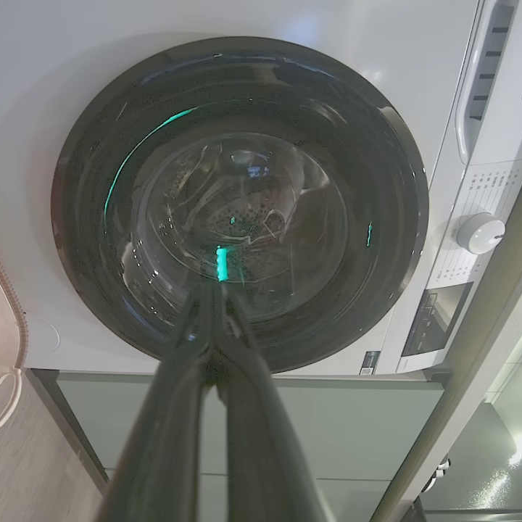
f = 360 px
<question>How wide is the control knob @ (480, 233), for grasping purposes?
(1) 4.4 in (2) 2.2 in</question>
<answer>2</answer>
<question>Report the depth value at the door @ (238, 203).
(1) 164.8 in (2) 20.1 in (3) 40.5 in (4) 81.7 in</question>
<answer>2</answer>
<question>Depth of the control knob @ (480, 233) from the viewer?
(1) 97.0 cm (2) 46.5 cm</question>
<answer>2</answer>
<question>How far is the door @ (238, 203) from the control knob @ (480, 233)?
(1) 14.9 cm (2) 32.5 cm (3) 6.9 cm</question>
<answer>2</answer>
